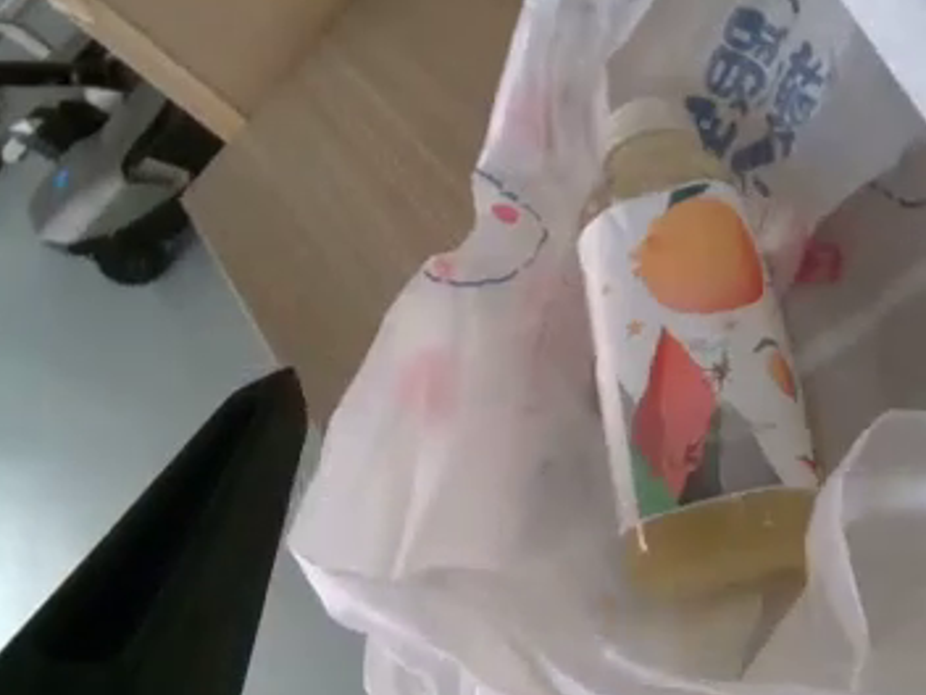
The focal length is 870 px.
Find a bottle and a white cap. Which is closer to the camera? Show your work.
Bottle: at (698, 390), depth ≈ 24.5 cm
White cap: at (645, 114), depth ≈ 31.3 cm
Depths: 24.5 < 31.3
Closer to the camera: bottle
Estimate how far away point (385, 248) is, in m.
0.427
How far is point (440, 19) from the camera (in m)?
0.474
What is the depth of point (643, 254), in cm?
27.0
